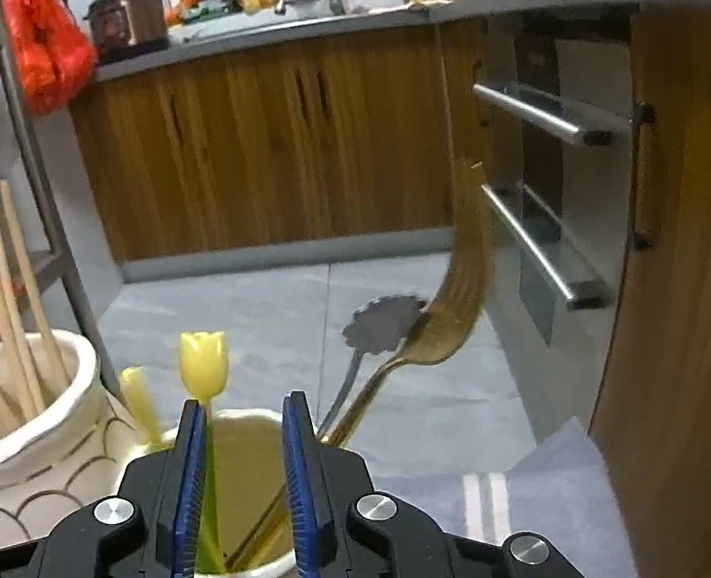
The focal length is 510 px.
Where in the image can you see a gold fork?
(459, 273)

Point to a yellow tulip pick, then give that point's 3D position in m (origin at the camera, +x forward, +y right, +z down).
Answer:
(204, 364), at (0.173, -0.053, 0.027)

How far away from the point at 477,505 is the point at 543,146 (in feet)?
2.114

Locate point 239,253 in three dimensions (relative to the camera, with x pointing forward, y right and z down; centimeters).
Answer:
(166.7, -38.8, -12.1)

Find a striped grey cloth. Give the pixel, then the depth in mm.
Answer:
(532,486), 248 mm

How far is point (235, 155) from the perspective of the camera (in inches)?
59.25

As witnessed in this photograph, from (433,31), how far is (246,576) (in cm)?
150.5

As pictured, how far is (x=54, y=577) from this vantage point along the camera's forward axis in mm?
54

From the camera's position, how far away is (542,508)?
0.773ft

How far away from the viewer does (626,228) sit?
1.664ft

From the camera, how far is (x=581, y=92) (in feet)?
1.833

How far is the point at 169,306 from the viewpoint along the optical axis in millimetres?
1545

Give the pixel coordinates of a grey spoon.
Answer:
[382,322]

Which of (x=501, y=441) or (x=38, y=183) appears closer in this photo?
(x=38, y=183)

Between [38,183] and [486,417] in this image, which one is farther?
[486,417]

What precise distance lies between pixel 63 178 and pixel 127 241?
1.115ft

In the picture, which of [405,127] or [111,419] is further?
[405,127]

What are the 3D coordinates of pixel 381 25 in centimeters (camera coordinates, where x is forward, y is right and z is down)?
(132.4, 10.5, -75.4)

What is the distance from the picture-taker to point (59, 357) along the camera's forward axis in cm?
17.5

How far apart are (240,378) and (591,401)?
0.830 metres

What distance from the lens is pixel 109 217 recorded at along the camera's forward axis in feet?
5.216
